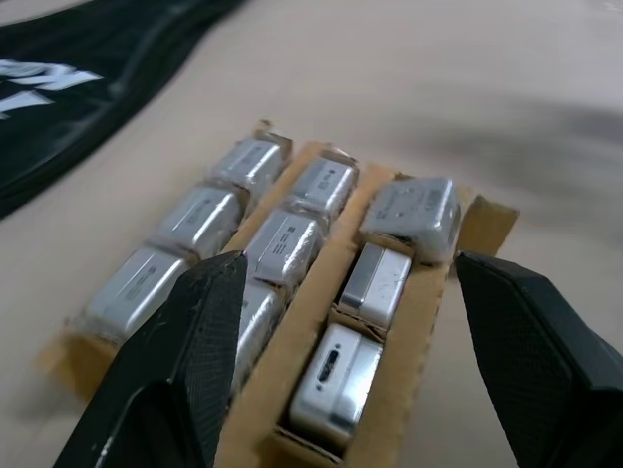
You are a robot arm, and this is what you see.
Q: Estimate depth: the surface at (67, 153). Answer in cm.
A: The camera is 26.9 centimetres from the surface at (67, 153).
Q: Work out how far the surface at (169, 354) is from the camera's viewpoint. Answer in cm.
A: I'd estimate 6.2 centimetres.
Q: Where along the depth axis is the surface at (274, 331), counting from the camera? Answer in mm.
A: Maybe 157 millimetres.
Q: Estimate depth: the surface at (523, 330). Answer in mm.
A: I'd say 70 millimetres.
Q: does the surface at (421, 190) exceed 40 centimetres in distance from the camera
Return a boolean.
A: false
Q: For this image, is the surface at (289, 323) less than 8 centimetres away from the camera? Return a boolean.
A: false
